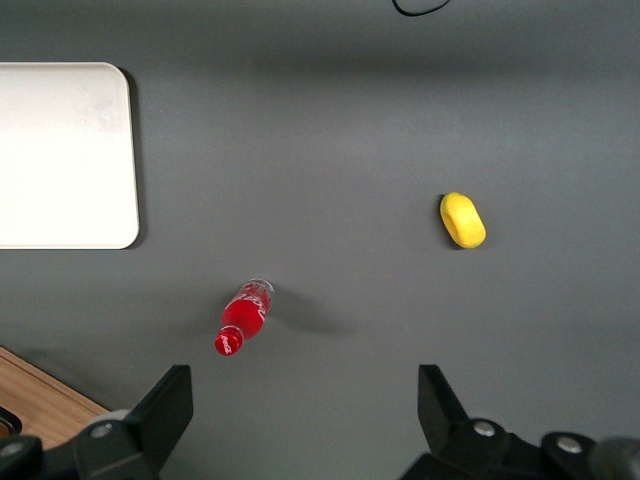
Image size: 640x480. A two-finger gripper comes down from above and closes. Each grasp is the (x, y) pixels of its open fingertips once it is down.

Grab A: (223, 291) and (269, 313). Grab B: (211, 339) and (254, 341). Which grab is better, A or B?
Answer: B

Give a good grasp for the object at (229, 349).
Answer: [[211, 311], [253, 357]]

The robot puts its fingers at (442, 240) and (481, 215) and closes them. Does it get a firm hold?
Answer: Yes

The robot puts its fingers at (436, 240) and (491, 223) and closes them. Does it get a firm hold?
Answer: Yes

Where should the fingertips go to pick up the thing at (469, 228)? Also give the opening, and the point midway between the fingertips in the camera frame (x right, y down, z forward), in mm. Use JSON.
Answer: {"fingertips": [[433, 229], [482, 207]], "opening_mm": 78, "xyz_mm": [196, -32, 565]}

